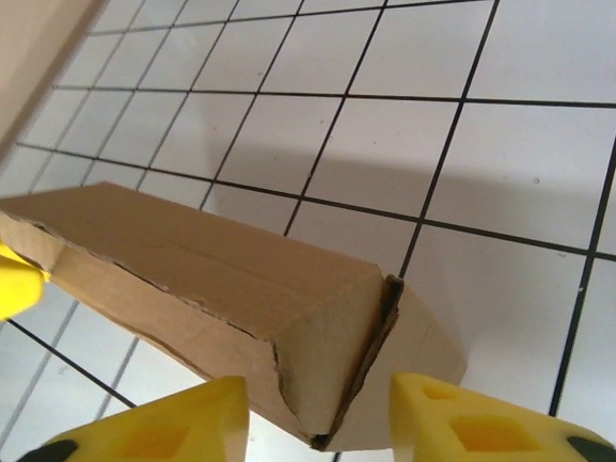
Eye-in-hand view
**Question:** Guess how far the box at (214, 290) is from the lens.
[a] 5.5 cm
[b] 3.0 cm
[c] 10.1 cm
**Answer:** c

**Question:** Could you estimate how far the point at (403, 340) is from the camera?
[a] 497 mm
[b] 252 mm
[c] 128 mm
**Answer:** c

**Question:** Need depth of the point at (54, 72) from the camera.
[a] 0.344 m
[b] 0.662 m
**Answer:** b

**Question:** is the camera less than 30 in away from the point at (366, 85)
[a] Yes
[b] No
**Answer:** a

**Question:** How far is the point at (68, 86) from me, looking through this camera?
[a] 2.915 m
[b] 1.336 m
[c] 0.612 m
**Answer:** c

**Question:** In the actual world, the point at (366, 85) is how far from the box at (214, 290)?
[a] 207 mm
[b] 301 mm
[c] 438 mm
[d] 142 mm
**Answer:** b

